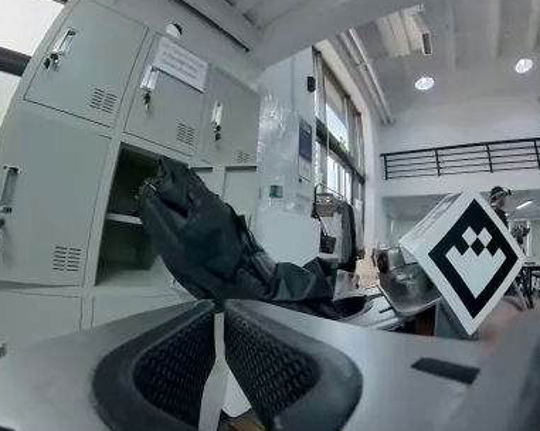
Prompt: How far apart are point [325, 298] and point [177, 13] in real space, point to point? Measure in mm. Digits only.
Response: 1816

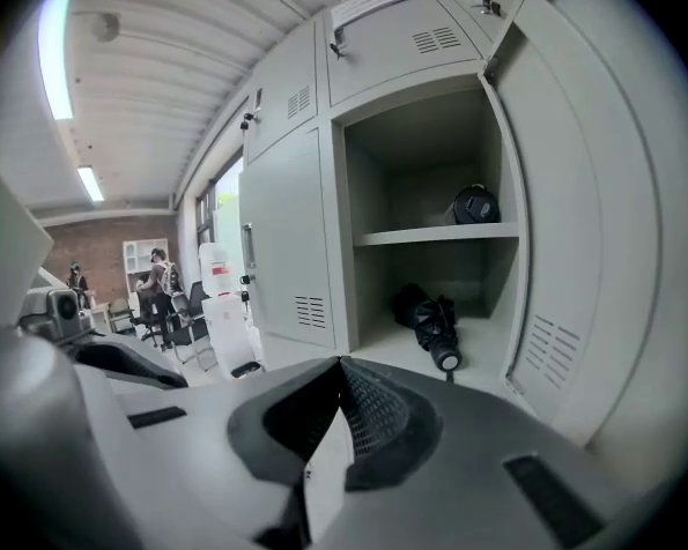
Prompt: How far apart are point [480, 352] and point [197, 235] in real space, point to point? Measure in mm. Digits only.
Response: 4218

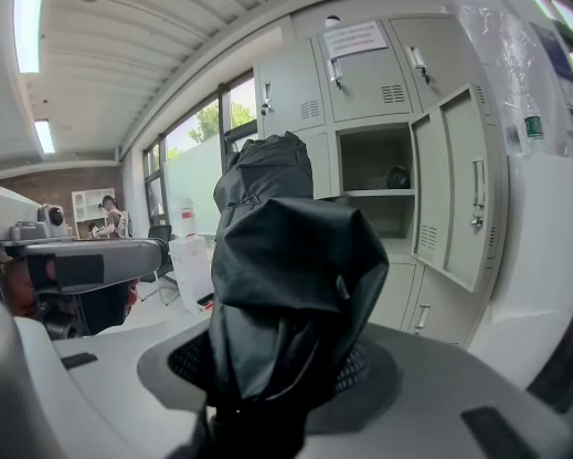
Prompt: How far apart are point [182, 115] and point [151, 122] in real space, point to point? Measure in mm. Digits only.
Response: 579

